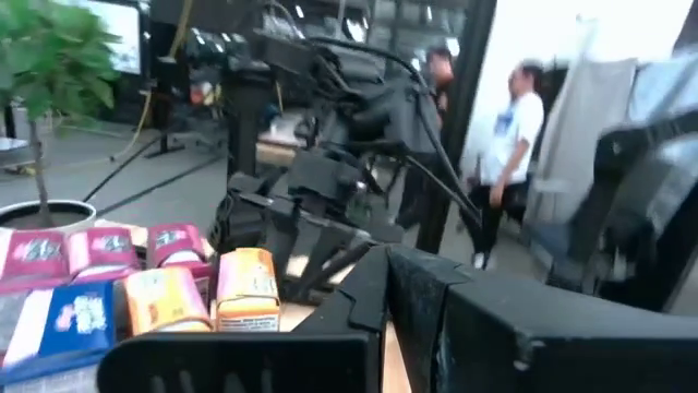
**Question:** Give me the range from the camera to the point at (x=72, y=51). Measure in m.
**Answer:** 0.449 meters.

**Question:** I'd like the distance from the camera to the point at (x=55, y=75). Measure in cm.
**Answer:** 44.3 centimeters.

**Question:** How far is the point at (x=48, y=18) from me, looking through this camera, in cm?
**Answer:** 43.7 centimeters.

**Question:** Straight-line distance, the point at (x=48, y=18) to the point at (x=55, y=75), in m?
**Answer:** 0.070 meters.

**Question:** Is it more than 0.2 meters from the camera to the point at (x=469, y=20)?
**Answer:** Yes.

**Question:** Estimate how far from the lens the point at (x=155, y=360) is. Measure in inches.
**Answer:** 1.4 inches.

